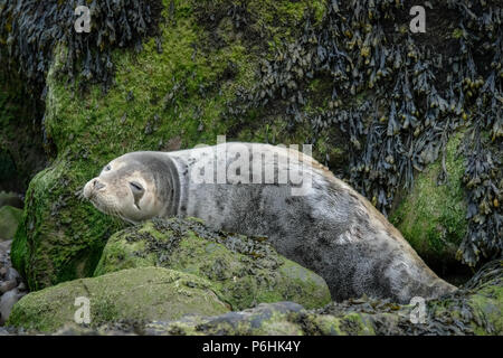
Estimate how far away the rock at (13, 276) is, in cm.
651.2
